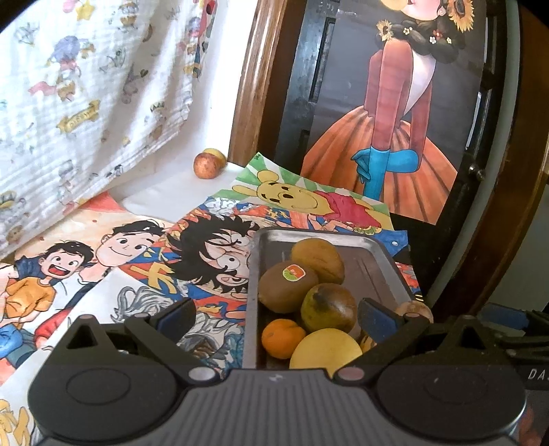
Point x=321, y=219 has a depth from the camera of 43.4 centimeters.
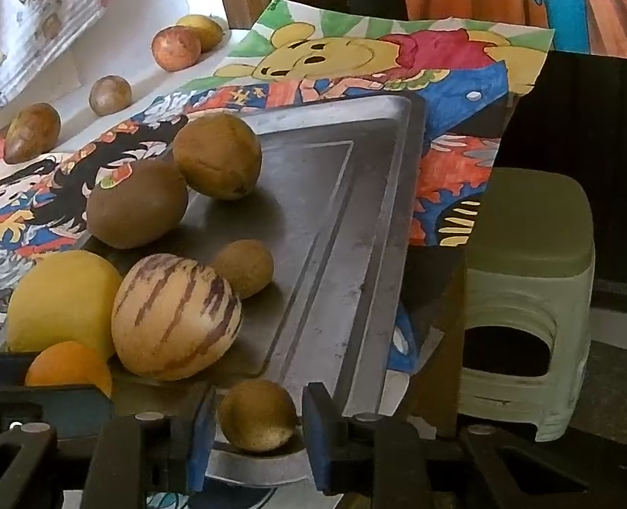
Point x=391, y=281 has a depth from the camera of 21.2 centimeters.
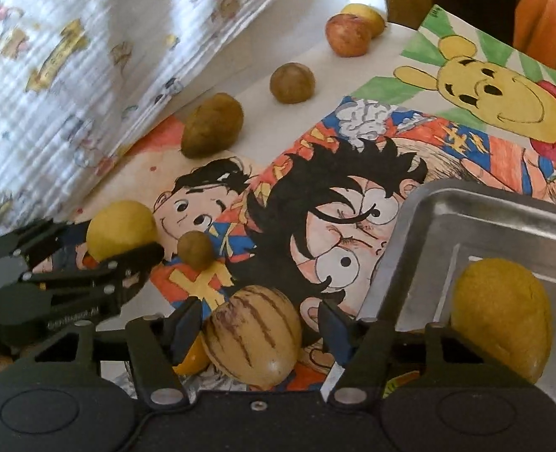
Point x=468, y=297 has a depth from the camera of 12.4 centimeters.
